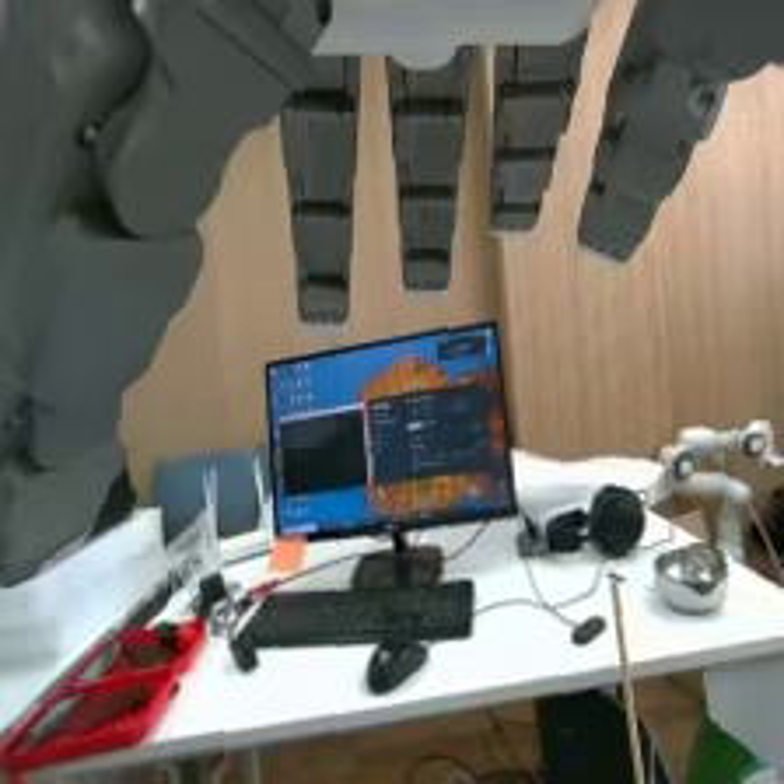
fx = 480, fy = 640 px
Q1. If the arm's fingers were set just wide enough for the metal bowl at column 691, row 579, would they be too wide for the monitor?
(a) no
(b) yes
A1. a

Q2. Suppose a gap were cut just big enough for the monitor to drop through. Could the metal bowl at column 691, row 579 be dropped through it?
(a) yes
(b) no
A2. a

